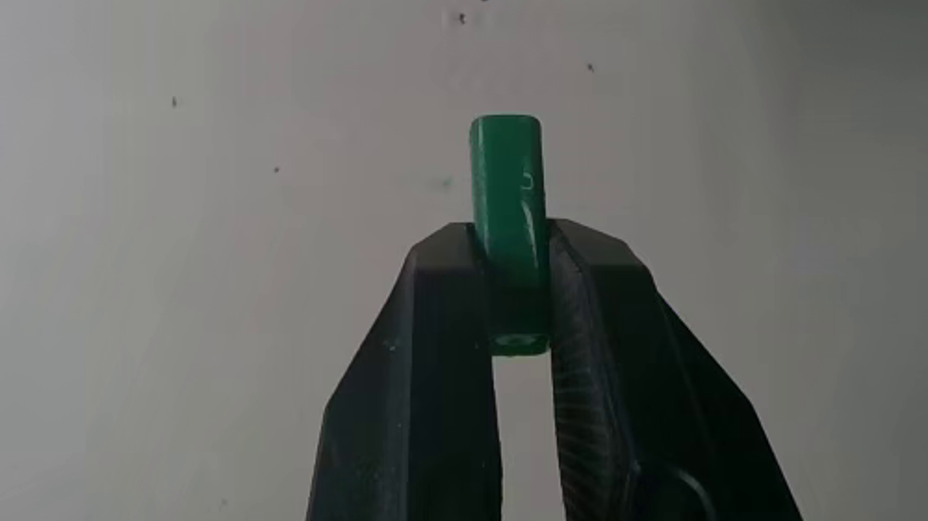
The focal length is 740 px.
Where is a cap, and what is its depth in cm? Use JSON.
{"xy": [507, 216], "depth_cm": 9.7}
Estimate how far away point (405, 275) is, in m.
0.081
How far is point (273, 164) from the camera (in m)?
0.202
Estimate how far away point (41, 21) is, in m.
0.250
